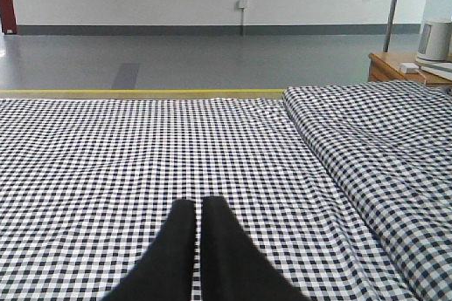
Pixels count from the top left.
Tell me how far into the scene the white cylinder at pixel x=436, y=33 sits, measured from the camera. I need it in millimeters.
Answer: 1864
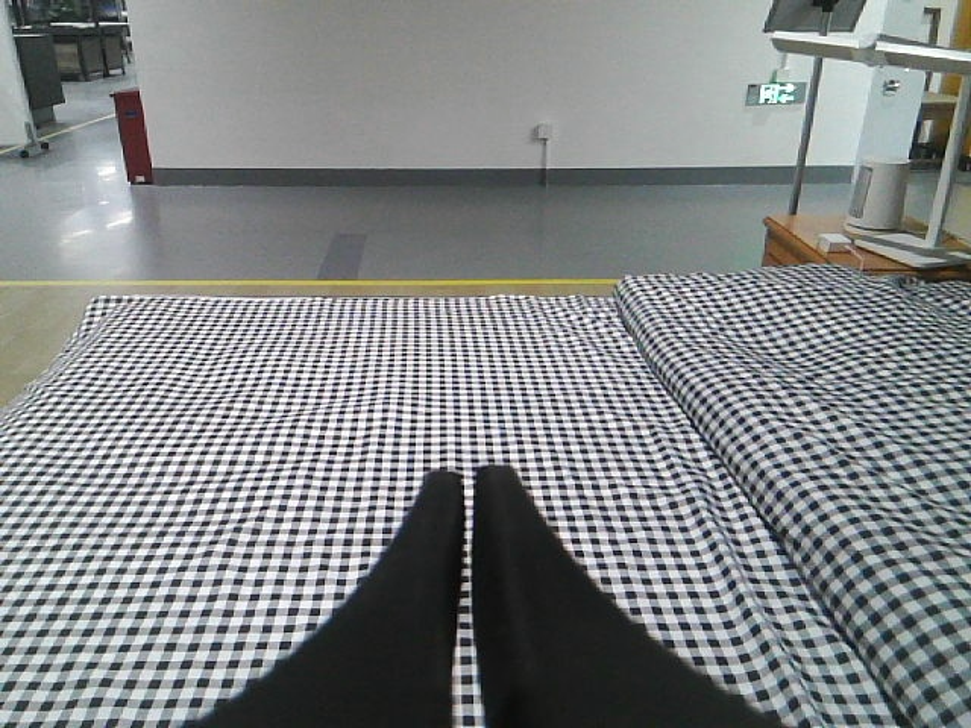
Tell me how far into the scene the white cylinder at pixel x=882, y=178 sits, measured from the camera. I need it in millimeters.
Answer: 1858
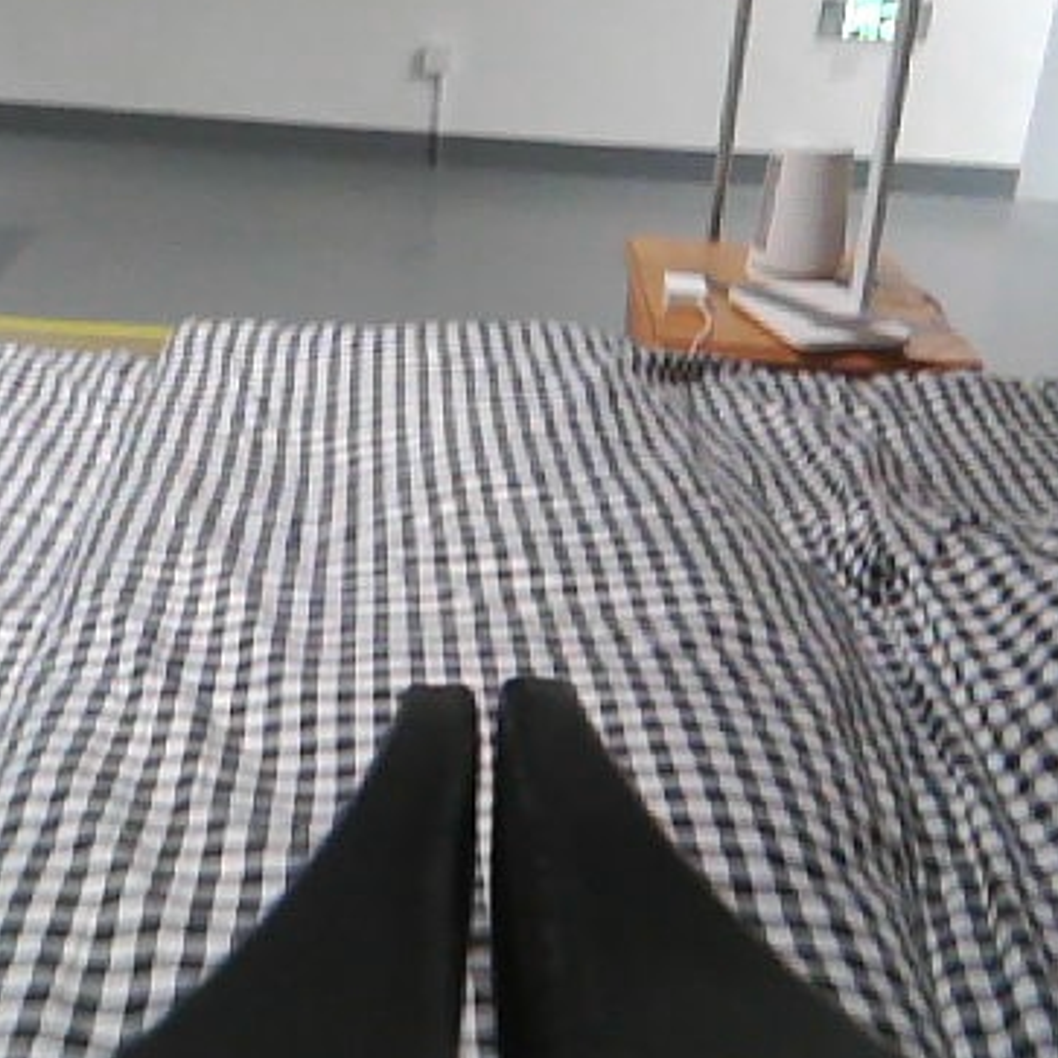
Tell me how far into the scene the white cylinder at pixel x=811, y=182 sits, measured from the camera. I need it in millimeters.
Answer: 1939
